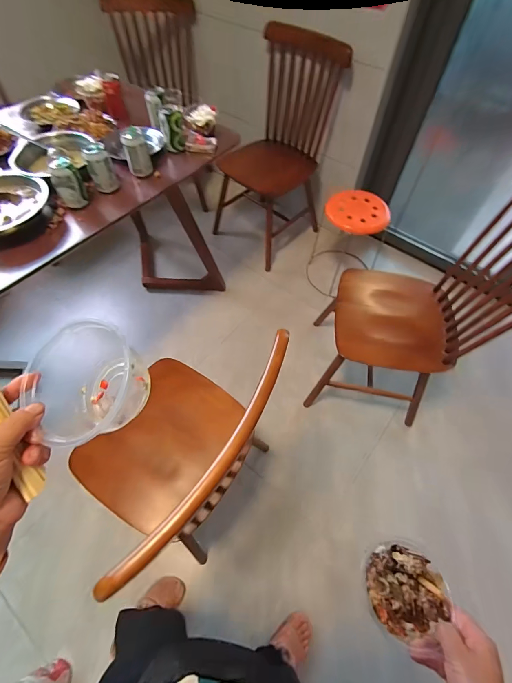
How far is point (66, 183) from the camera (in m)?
0.83
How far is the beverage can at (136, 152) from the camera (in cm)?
94.7
